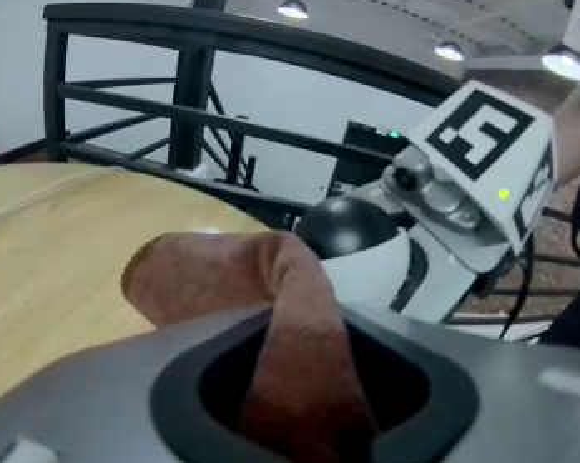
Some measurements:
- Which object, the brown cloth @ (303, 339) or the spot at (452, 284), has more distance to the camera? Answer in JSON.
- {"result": "spot at (452, 284)"}
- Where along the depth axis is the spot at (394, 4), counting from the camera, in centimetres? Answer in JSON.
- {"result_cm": 280.5}
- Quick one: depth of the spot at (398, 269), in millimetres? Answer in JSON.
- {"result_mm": 112}
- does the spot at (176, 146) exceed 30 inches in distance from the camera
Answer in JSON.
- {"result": true}
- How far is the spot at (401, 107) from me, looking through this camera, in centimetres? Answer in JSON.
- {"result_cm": 325.9}
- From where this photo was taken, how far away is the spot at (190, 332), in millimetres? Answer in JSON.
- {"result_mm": 82}
